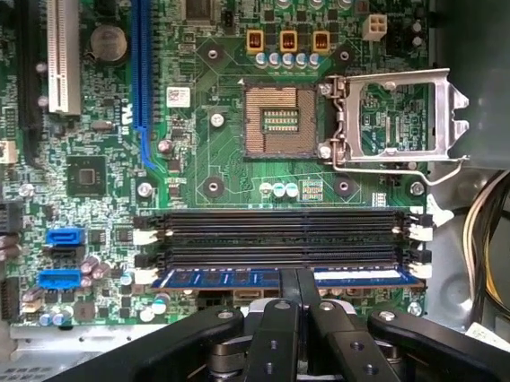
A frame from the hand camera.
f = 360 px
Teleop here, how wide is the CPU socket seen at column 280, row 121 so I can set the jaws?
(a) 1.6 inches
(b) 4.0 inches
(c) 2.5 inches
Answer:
a
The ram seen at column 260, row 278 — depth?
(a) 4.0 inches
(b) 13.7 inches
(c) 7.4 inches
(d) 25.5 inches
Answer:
c
